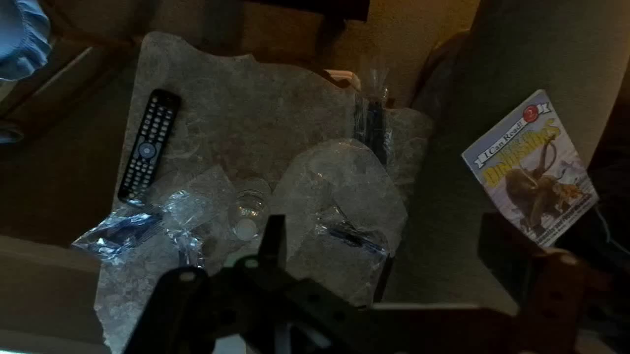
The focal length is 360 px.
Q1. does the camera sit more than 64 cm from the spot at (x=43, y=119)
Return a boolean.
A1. True

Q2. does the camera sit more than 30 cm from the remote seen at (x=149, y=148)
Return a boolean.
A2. True

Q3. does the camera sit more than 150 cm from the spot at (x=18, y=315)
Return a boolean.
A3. False

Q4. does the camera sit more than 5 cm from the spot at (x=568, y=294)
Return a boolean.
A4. True

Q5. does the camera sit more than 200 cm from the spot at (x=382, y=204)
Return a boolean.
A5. False

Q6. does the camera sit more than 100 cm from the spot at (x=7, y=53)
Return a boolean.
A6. False

